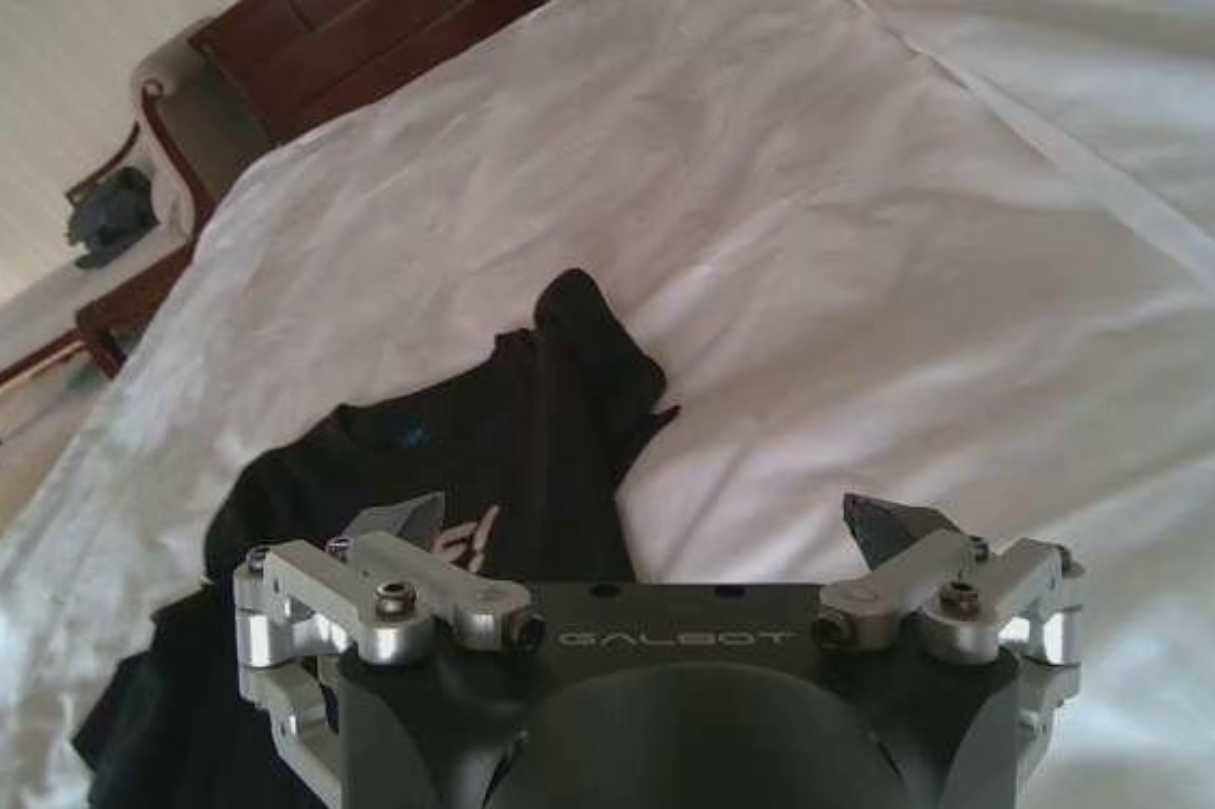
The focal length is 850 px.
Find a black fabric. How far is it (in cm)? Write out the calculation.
Position in the image: (113, 214)
Endpoints: (75, 245), (150, 186)
Size in the image = √((150 - 75)² + (245 - 186)²) = 95 px
Physical size ≈ 37.9 cm
Distance = focal length · physical size / size in the image = 850 · 37.9 / 95 = 339.1 cm
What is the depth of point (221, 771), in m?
0.505
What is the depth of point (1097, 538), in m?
0.319
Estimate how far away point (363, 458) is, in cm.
68.7
